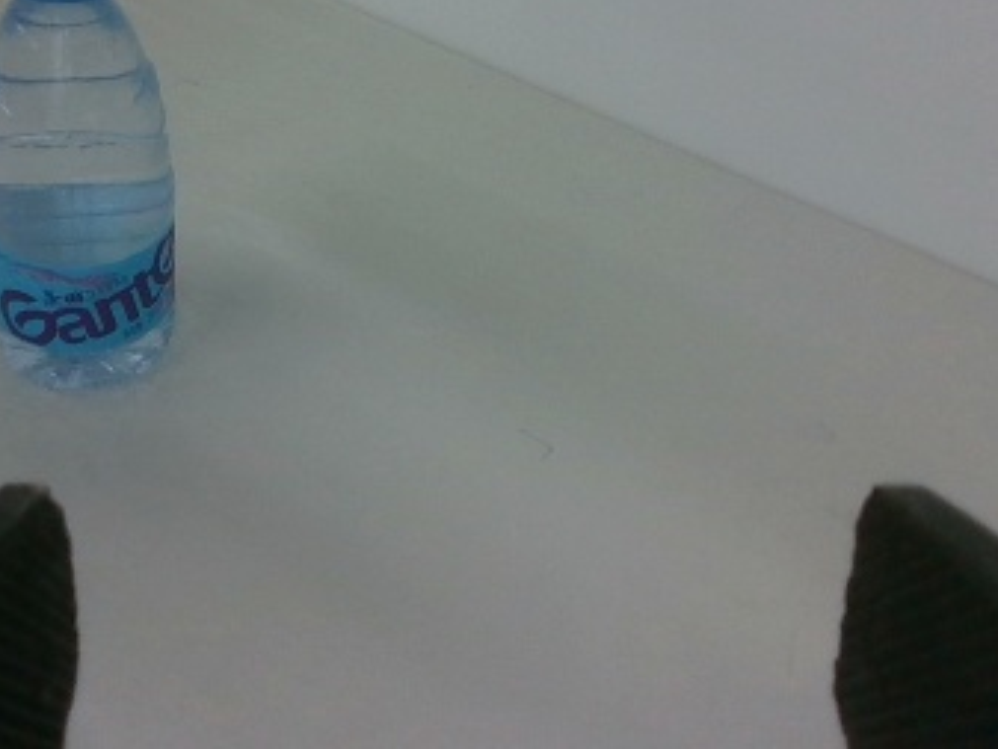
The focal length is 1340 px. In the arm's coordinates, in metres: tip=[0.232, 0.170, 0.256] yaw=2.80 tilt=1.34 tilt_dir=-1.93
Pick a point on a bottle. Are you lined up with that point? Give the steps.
Bottle: pixel (72, 116)
Going straight down, the gripper lands: below the picture
Offset right in the picture ≈ -0.097 m
Offset up in the picture ≈ 0.273 m
Picture right, in the arm's axes = (cos(yaw), sin(yaw)) = (cos(2.80), sin(2.80)) = (-0.942, 0.335)
Picture up, in the arm's axes = (-sin(yaw), cos(yaw)) = (-0.335, -0.942)
Move = offset right × picture right + offset up × picture up = -0.097 × (-0.942, 0.335) + 0.273 × (-0.335, -0.942) = (0.000, -0.290) m
New position = tip + move = (0.232, 0.170) + (0.000, -0.290) = (0.232, -0.120) m
Length of the move = √(0.000² + (-0.290)²) = 0.290 m
Lined up (within 0.02 m)? 0.290 ≥ 0.02, so no
